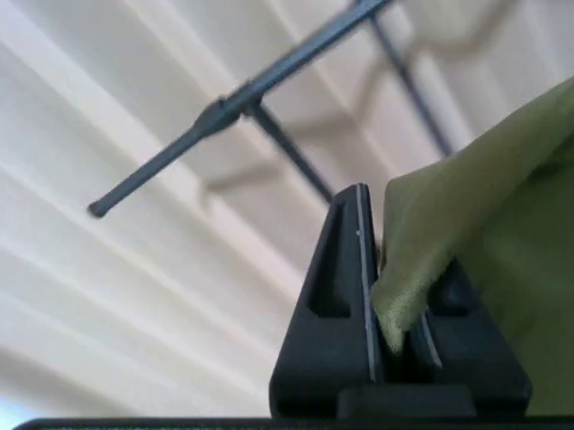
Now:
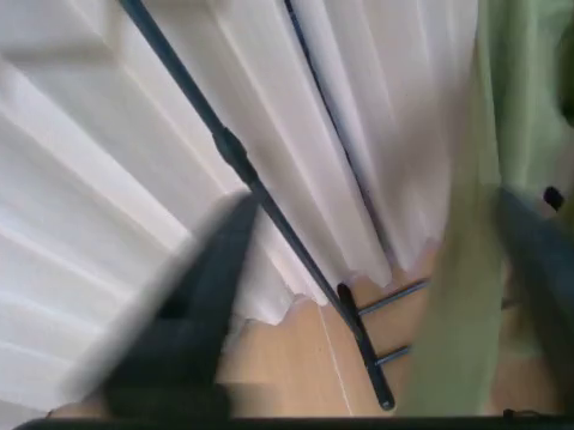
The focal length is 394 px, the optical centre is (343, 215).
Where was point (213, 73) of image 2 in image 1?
[359, 178]
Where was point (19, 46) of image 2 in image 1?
[219, 178]
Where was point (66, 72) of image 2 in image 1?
[248, 191]
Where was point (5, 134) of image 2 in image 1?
[208, 238]
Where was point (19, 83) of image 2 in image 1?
[217, 204]
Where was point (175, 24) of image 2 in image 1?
[327, 144]
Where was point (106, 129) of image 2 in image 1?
[275, 232]
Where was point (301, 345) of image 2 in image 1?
out of view
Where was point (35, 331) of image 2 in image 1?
[222, 389]
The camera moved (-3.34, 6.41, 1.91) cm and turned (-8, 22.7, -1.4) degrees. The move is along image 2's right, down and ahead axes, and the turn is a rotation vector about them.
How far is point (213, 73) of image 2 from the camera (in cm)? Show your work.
Same point in image 1: (359, 178)
Lens distortion: small
With the camera's turn undone = (359, 178) rotated by (8, -22.7, 1.4) degrees = (197, 115)
Disparity in y = 115 - 73 = 42 px
Pixels from centre = 115 - 215 = -100 px
Depth = (focal length × move down - pixels from centre × move ahead) / disparity = (394 × 6.41 - (-100) × 1.91) / 42 = (2525.54 - (-191)) / 42 = 2716.54 / 42 = 64.7 cm
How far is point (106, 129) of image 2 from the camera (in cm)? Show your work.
Same point in image 1: (275, 232)
Lens distortion: small
With the camera's turn undone = (275, 232) rotated by (8, -22.7, 1.4) degrees = (91, 170)
Disparity in y = 170 - 129 = 41 px
Pixels from centre = 170 - 215 = -45 px
Depth = (focal length × move down - pixels from centre × move ahead) / disparity = (394 × 6.41 - (-45) × 1.91) / 41 = (2525.54 - (-85.95)) / 41 = 2611.49 / 41 = 63.7 cm
